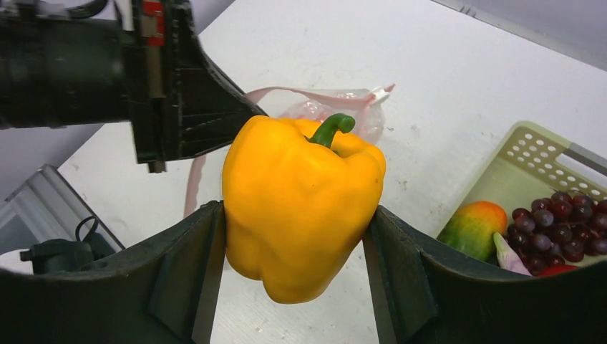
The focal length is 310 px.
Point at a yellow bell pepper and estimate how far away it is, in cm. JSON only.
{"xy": [300, 201], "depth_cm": 12.2}
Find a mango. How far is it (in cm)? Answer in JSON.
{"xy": [473, 226], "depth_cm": 38.1}
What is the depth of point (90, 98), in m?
0.159
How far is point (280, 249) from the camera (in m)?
0.131
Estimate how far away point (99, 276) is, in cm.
5.6
